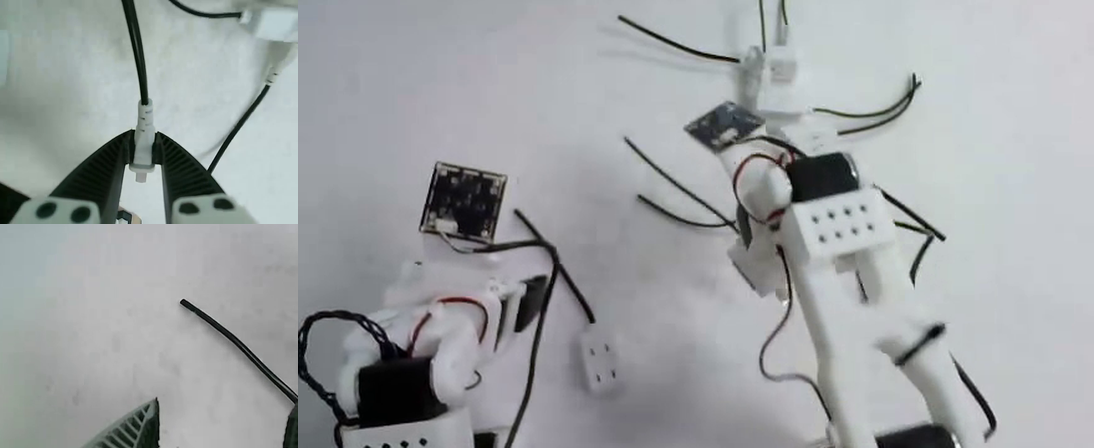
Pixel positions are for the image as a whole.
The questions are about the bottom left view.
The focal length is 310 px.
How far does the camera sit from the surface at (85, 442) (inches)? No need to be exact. 9 inches
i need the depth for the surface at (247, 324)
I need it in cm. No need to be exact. 22 centimeters
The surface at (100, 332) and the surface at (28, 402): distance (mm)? 80 millimeters
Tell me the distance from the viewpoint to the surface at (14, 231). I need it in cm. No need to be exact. 32 centimeters
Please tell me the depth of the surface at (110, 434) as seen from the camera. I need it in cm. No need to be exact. 10 centimeters
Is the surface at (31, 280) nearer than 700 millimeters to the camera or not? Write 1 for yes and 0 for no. 1
